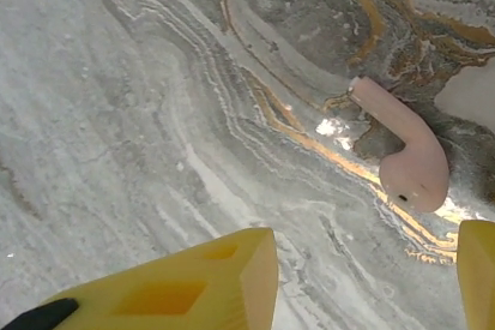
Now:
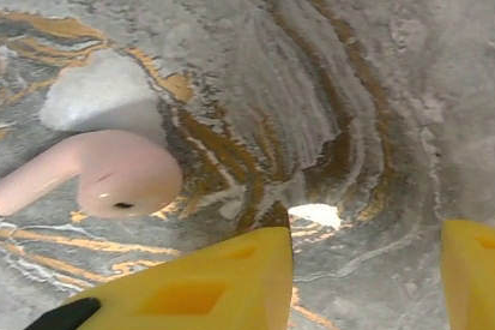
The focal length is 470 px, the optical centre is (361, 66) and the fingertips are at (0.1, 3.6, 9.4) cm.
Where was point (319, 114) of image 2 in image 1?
out of view
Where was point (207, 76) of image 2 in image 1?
out of view
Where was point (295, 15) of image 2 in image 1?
out of view
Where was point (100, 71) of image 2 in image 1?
[492, 73]
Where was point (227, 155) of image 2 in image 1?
out of view
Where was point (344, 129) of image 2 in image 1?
out of view
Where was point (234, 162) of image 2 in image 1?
out of view
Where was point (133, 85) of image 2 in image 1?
out of view
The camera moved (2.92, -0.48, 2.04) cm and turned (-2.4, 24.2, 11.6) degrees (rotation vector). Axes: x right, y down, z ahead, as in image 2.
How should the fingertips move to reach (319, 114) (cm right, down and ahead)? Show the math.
Match in image 1: out of view, so can't triangulate
Depth ~ 8.6 cm
Right of the camera = (x - centre x) * depth / focal length = (319 - 361) * 8.6 / 470 = -0.8 cm
Down from the camera = (y - centre y) * depth / focal length = (114 - 66) * 8.6 / 470 = 0.9 cm
Offset = (right, down, depth) - fingertips = (-0.8, 0.9, 8.6) - (0.1, 3.6, 9.4) = (-0.9, -2.7, -0.8) cm
Between the fingers? no
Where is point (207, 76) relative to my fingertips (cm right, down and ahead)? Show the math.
Match in image 1: out of view, so can't triangulate
Depth ~ 8.2 cm
Right of the camera = (x - centre x) * depth / focal length = (207 - 361) * 8.2 / 470 = -2.7 cm
Down from the camera = (y - centre y) * depth / focal length = (76 - 66) * 8.2 / 470 = 0.2 cm
Offset = (right, down, depth) - fingertips = (-2.7, 0.2, 8.2) - (0.1, 3.6, 9.4) = (-2.8, -3.4, -1.2) cm
Between the fingers? no
